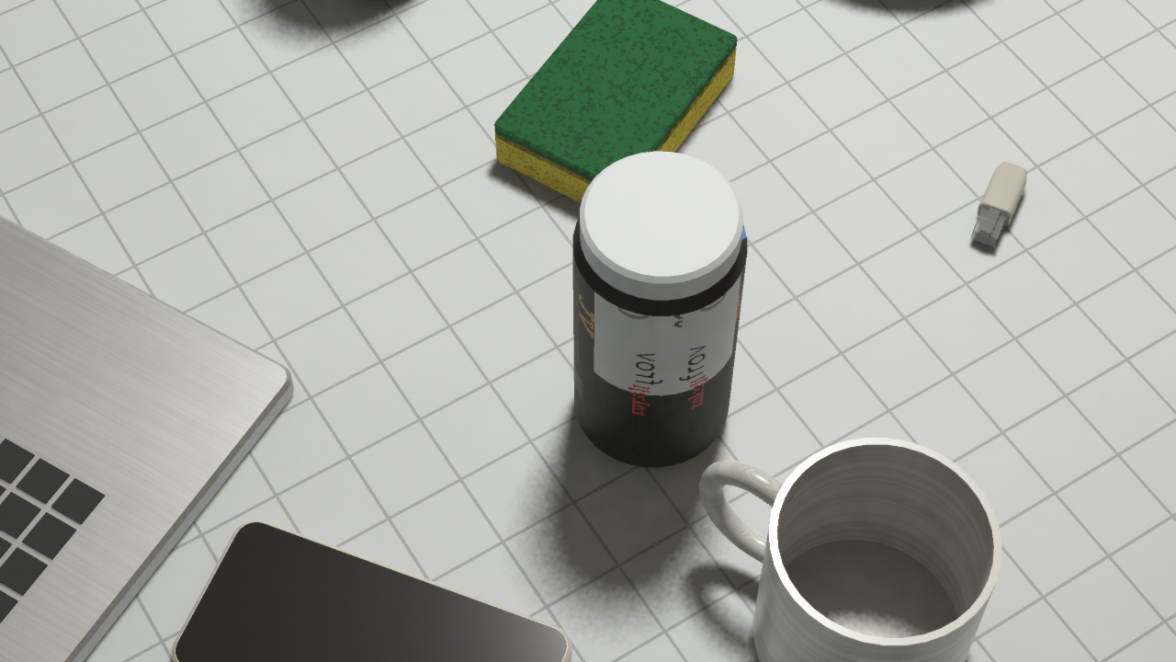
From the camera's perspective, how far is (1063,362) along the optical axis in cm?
88.7

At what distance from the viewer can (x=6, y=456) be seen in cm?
84.6

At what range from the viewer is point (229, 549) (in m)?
0.827

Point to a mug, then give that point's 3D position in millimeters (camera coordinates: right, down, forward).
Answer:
(865,553), at (117, 94, 831)

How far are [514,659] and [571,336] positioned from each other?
16.3cm

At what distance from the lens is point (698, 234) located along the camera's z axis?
2.454 feet

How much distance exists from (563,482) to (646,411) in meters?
0.063

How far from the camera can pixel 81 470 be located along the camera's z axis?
0.843 m

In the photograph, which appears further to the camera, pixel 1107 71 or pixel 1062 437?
pixel 1107 71

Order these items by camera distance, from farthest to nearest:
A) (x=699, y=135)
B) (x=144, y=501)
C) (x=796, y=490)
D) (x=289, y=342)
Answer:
(x=699, y=135) → (x=289, y=342) → (x=144, y=501) → (x=796, y=490)

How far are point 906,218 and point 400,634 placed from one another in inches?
12.34

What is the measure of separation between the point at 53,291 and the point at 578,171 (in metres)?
0.245

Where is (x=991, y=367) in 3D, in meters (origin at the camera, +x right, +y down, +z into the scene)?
(0.181, 0.016, 0.886)

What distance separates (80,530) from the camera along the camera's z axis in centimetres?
82.8

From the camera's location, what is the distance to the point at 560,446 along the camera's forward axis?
86.4 centimetres

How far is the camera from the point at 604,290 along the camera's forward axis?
0.756 m

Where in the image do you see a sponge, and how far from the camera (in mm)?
(615, 93), 936 mm

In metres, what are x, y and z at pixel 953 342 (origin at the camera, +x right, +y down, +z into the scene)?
(0.165, 0.005, 0.893)

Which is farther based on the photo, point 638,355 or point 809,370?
point 809,370
